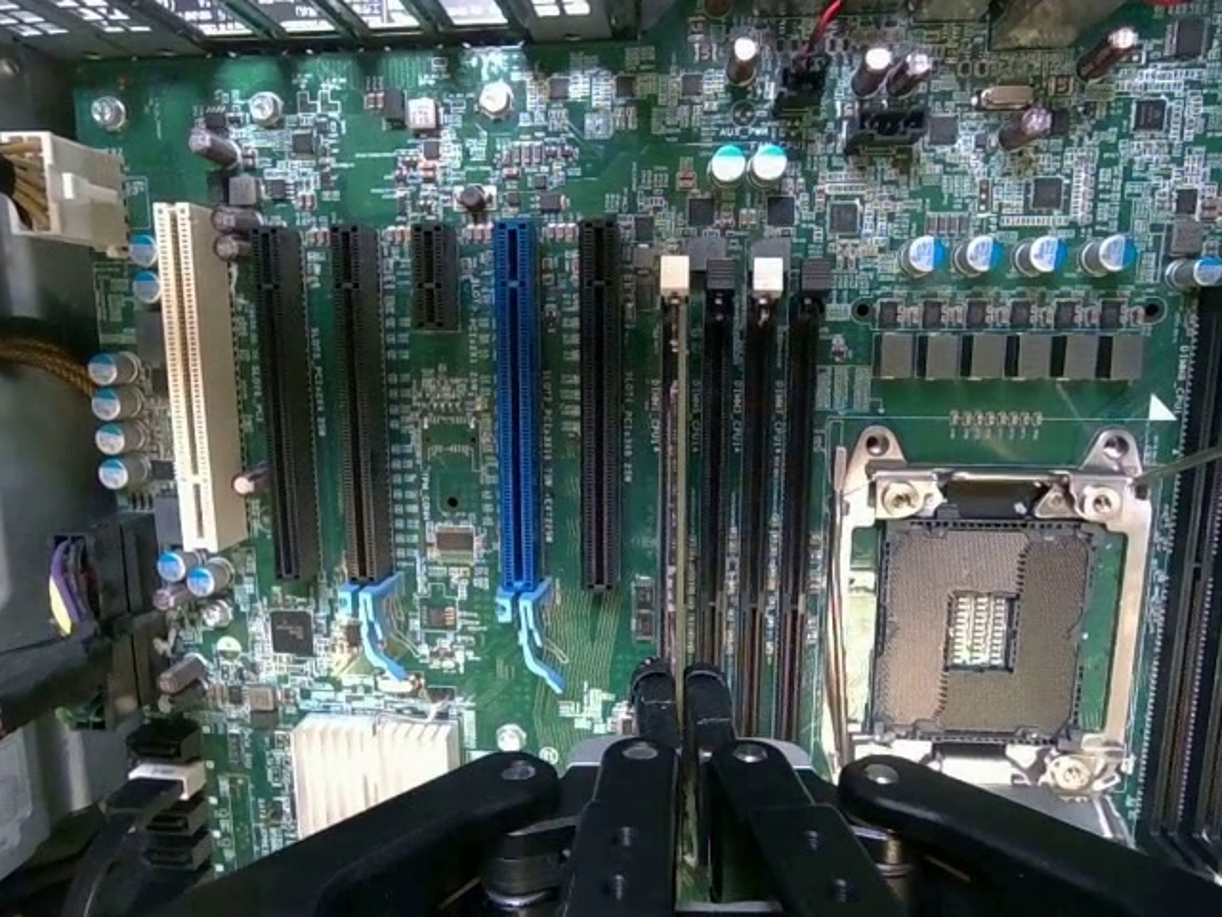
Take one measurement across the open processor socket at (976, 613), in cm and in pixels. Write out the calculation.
Real size ≈ 7.6 cm
Edges: (830, 606), (1139, 622)
Size in pixels = sqrt((1139 - 830)^2 + (622 - 606)^2) = 309 px
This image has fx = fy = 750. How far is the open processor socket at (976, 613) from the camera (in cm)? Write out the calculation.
Depth = focal length * real size / size in pixels = 750 * 7.6 / 309 = 18.4 cm
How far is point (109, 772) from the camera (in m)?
0.212
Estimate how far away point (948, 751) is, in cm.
19.2
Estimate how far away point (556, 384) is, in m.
0.189
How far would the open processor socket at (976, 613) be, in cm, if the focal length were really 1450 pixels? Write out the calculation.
Depth = focal length * real size / size in pixels = 1450 * 7.6 / 309 = 35.7 cm
